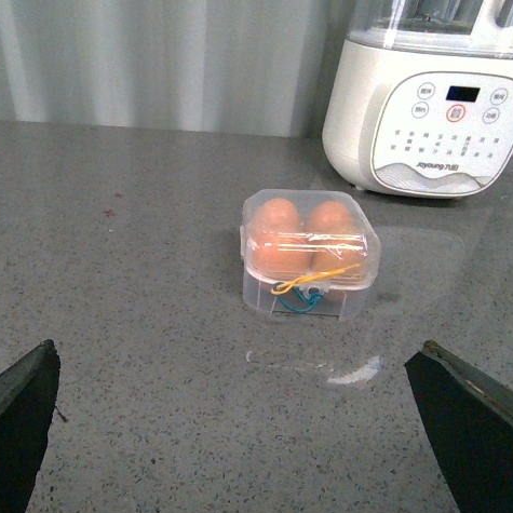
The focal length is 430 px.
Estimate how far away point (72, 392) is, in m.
0.260
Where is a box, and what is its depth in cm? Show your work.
Position in the image: (309, 242)
Edges: (241, 251), (379, 256)
Apparent span = √((379 - 241)² + (256 - 251)²) = 138 px
True span ≈ 10.0 cm
Distance from the camera = focal length · true span / apparent span = 430 · 10.0 / 138 = 31.2 cm
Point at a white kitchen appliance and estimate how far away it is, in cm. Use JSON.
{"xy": [431, 103], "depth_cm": 45.0}
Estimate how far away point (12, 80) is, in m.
0.722
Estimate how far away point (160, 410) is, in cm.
25.2
